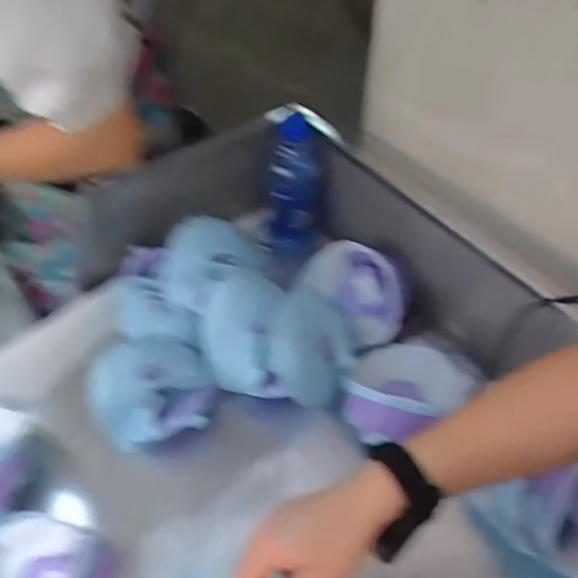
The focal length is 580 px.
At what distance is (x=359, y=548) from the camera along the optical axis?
391 mm

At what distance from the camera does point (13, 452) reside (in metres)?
0.623

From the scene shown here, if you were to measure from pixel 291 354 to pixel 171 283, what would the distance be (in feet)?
0.611

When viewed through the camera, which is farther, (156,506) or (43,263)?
(43,263)

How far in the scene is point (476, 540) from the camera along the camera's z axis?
1.897 feet

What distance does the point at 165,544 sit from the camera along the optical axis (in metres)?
0.578

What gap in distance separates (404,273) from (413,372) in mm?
138

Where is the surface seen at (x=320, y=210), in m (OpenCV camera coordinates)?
(0.045, -0.113, 0.836)

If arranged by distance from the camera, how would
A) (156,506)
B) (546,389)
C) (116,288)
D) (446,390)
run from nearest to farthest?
1. (546,389)
2. (156,506)
3. (446,390)
4. (116,288)

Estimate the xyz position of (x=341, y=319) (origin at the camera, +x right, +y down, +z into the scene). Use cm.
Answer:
(6.8, 3.9, 74.3)

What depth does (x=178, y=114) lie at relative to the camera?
2.724 feet

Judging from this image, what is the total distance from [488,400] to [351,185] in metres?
0.440

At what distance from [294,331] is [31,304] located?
420 mm

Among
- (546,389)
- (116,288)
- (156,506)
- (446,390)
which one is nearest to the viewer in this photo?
(546,389)

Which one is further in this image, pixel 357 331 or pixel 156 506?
pixel 357 331

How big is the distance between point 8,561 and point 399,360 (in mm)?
478

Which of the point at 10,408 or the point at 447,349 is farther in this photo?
the point at 447,349

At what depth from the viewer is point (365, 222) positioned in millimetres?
832

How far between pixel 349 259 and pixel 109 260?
323 millimetres

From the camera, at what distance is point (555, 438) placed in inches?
15.69

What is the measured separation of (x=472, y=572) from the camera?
0.558 metres

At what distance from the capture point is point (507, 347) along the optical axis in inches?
23.75

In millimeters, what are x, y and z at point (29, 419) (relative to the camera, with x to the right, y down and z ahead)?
(-294, 148, 658)
